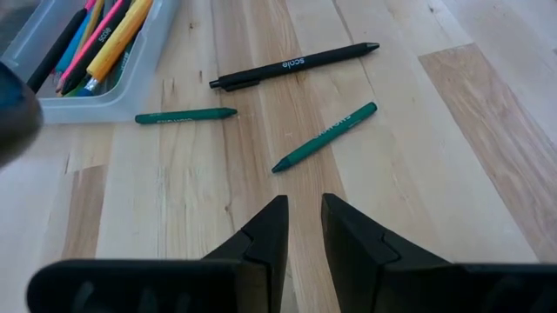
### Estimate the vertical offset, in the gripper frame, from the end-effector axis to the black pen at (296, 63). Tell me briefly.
Shift 50 millimetres up.

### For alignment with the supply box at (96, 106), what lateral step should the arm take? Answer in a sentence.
The left/right gap between the gripper fingers and the supply box at (96, 106) measures 152 millimetres left.

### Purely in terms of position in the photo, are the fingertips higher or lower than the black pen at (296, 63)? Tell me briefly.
The fingertips are lower in the photo.

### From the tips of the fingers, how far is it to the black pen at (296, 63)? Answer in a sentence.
The black pen at (296, 63) lies roughly 161 millimetres from the fingertips.

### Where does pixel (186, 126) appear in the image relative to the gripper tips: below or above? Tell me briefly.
Pixel (186, 126) appears above the gripper tips in the image.

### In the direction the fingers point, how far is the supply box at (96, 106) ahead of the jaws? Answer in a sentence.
Along the tool axis, the supply box at (96, 106) sits beyond the tool tip by 118 millimetres.

